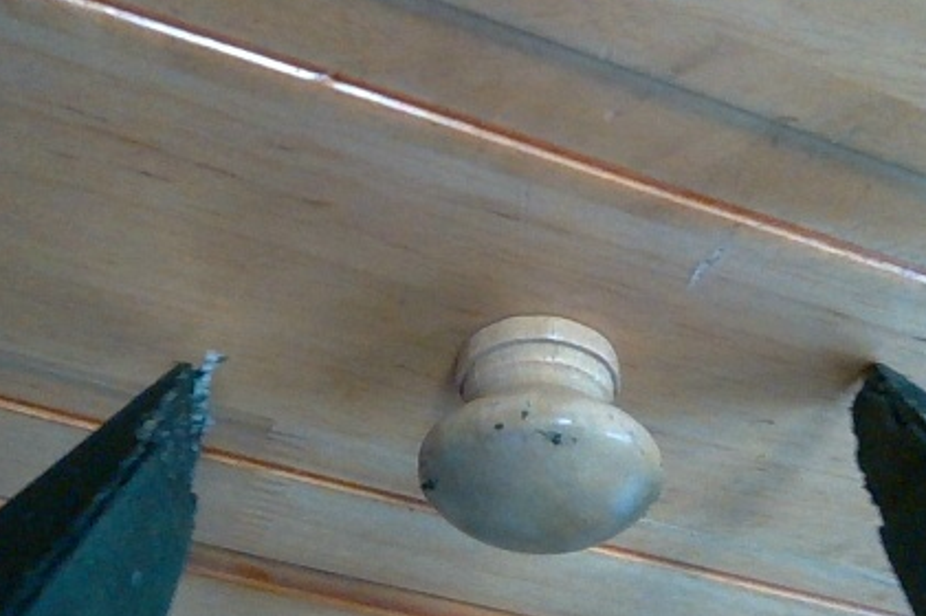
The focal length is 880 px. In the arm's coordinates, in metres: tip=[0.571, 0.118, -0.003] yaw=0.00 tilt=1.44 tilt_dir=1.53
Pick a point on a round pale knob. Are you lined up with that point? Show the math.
Round pale knob: at (539, 467)
Spot straight below the gripper: (510, 385)
Gap right in the picture: about 0.000 m
Gap up in the picture: about -0.014 m
Picture right, in the arm's axes = (cos(yaw), sin(yaw)) = (cos(0.00), sin(0.00)) = (1.000, 0.000)
Picture up, in the arm's axes = (-sin(yaw), cos(yaw)) = (0.000, 1.000)
Move = gap right * picture right + gap up * picture up = 0.000 * (1.000, 0.000) + (-0.014) * (0.000, 1.000) = (0.000, -0.014) m
Target = tip + move = (0.571, 0.118) + (0.000, -0.014) = (0.571, 0.104) m
Length of the move = sqrt(0.000^2 + (-0.014)^2) = 0.014 m
Lined up (within 0.02 m)? 0.014 < 0.02, so yes
